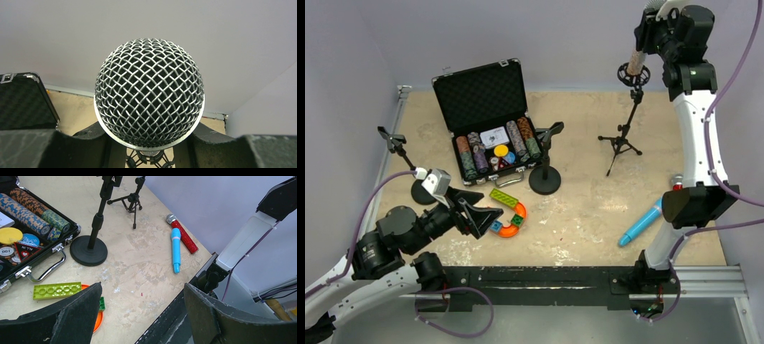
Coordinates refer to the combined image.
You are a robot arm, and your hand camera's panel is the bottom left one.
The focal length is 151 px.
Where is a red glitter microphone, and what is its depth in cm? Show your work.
Position in the image: (182, 234)
Endpoints: (168, 214), (195, 252)
Span in pixels = √((195 - 168)² + (252 - 214)²) = 47 px
True span ≈ 22.9 cm
Depth = focal length · true span / span in pixels = 151 · 22.9 / 47 = 73.6 cm
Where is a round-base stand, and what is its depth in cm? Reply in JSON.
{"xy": [89, 247], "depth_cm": 44.8}
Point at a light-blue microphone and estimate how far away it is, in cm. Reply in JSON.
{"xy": [175, 248], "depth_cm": 63.6}
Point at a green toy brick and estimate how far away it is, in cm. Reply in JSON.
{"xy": [58, 290], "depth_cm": 34.9}
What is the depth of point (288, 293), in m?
0.650
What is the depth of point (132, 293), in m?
0.458
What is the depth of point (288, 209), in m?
0.335
